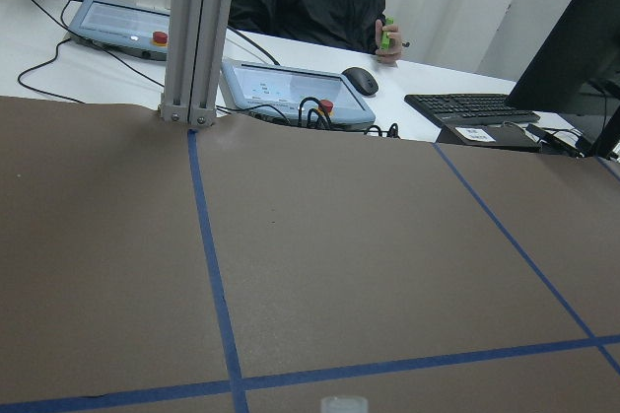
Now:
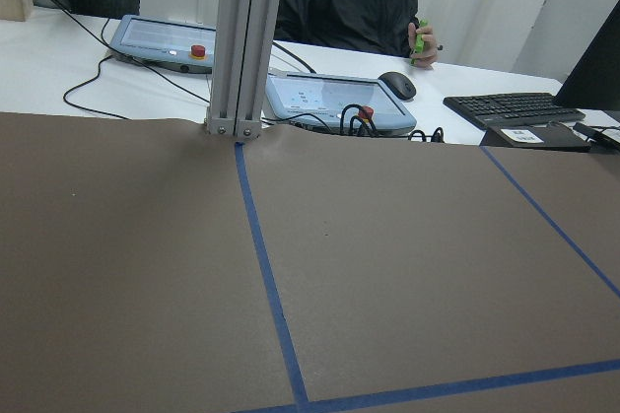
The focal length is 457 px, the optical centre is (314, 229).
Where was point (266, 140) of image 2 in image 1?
[221, 129]
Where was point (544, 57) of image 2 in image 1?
[508, 60]
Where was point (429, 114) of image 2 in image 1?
[389, 110]
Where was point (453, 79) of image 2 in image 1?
[417, 77]
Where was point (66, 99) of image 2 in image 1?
[20, 80]
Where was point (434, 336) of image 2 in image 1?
[369, 319]
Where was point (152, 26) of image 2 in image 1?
[114, 10]
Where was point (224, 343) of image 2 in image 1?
[163, 322]
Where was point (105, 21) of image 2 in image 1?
[66, 3]
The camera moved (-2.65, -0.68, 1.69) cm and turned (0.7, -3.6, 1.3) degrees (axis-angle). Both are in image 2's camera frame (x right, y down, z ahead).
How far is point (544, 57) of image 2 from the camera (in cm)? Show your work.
In image 1: (508, 60)
Lens distortion: small
Corrected for the turn = (508, 60) rotated by (-0.7, 3.6, -1.3) degrees = (538, 57)
Disparity in x = 538 - 544 = -6 px, too small to triangulate
Depth ≈ 215.6 cm
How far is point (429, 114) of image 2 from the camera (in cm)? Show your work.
In image 1: (389, 110)
Lens distortion: small
Corrected for the turn = (389, 110) rotated by (-0.7, 3.6, -1.3) degrees = (416, 113)
Disparity in x = 416 - 429 = -13 px
Pixels from centre = 416 - 314 = 102 px
Depth = (focal length · move right - pixels from centre · move ahead) / disparity = (457 · (-2.65) - 102 · 1.69) / (-13) = (-1211.05 - 172.38) / (-13) = -1383.43 / (-13) = 106.4 cm
